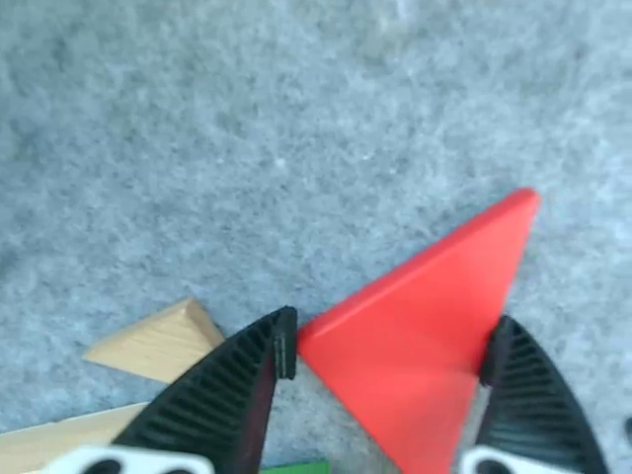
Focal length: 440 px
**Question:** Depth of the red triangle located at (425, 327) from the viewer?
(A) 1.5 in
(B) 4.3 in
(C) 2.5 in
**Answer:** B

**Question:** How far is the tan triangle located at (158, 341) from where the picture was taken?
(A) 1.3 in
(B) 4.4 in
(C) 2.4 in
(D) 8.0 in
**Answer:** B

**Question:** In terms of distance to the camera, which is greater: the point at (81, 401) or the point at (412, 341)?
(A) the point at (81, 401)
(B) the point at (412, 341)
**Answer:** A

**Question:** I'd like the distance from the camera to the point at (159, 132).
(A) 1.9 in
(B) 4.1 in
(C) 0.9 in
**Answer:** B

